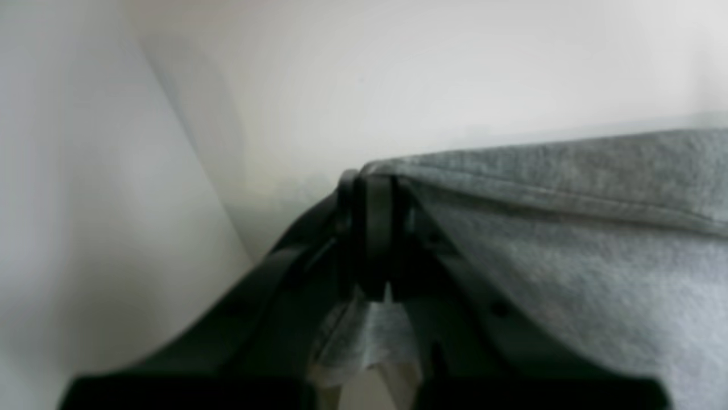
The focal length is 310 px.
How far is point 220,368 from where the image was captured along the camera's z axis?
5.1cm

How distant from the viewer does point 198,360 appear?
2.04 inches

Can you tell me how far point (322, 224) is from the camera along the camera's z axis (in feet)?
0.302

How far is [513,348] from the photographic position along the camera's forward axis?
0.055m

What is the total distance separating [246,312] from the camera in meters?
0.062
